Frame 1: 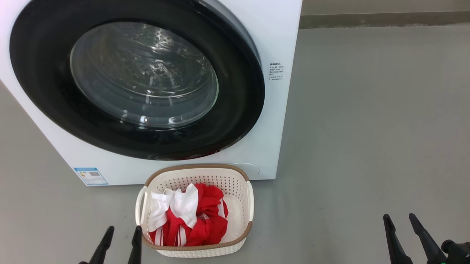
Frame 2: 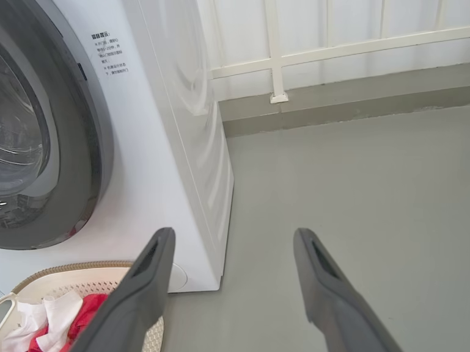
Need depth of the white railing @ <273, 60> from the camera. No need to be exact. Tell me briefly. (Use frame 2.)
It's 140 centimetres away.

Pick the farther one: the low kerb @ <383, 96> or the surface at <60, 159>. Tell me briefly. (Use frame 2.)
The low kerb @ <383, 96> is farther.

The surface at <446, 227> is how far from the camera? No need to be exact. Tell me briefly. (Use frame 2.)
The surface at <446, 227> sits about 74 centimetres away.

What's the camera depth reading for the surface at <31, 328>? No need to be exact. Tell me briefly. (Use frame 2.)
56 centimetres, roughly.

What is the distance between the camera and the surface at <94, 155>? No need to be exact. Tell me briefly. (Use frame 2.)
I'd estimate 43 centimetres.

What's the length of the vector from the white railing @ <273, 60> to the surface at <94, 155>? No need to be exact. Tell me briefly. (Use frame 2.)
Estimated: 114 centimetres.

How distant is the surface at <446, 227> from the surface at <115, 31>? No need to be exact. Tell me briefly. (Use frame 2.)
Straight line: 82 centimetres.

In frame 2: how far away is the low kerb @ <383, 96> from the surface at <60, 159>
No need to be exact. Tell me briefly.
Somewhere around 128 centimetres.

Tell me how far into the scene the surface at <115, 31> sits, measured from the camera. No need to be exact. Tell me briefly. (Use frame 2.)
The surface at <115, 31> sits about 40 centimetres away.

